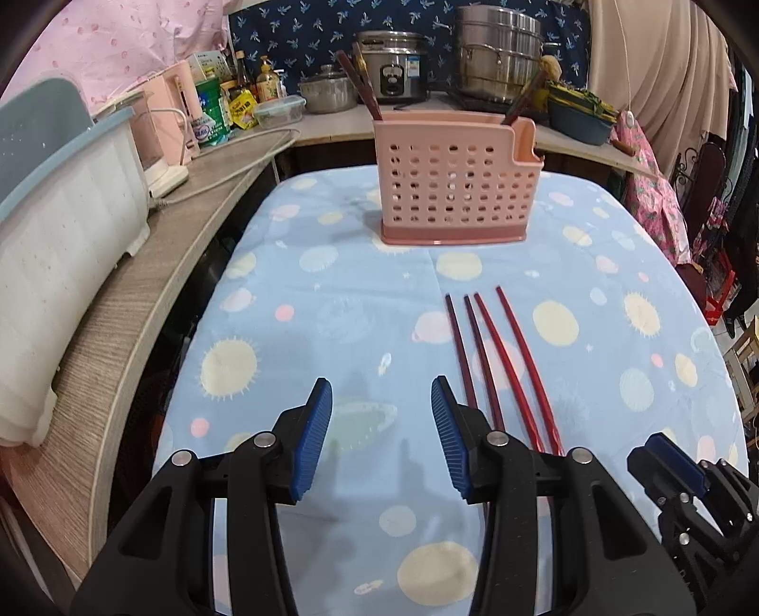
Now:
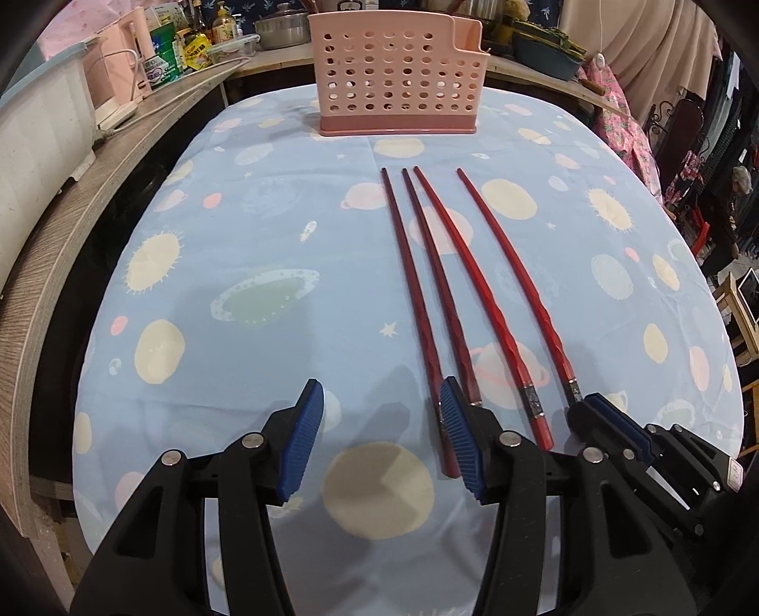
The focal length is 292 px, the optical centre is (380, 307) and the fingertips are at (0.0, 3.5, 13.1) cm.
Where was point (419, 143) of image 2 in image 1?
[477, 260]
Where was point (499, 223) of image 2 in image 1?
[546, 353]
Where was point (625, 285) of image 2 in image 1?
[647, 396]
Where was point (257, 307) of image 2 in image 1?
[343, 435]
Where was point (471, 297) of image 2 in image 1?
[519, 429]
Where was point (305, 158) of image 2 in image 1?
[372, 275]
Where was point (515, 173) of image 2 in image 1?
[562, 290]
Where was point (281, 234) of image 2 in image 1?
[358, 365]
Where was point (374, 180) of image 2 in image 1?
[440, 308]
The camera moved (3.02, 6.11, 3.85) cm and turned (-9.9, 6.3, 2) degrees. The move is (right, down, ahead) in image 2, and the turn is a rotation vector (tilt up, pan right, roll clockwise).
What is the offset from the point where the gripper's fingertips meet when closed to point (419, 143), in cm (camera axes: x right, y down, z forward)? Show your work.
Match in image 1: (477, 260)
Lens distortion: too large to triangulate
Estimated depth: about 26.8 cm
Right of the camera: about 4.0 cm
Down from the camera: about -17.1 cm
From the fingertips = (right, down, depth) - fingertips = (4.0, -17.1, 26.8) - (0.0, 3.5, 13.1) = (4.0, -20.6, 13.7) cm
Is that point where the fingertips would close? no
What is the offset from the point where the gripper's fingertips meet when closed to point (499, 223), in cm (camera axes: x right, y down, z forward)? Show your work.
Match in image 1: (546, 353)
Lens distortion: too large to triangulate
Estimated depth: about 21.0 cm
Right of the camera: about 9.3 cm
Down from the camera: about -6.6 cm
From the fingertips = (right, down, depth) - fingertips = (9.3, -6.6, 21.0) - (0.0, 3.5, 13.1) = (9.3, -10.1, 7.9) cm
Is that point where the fingertips would close? no
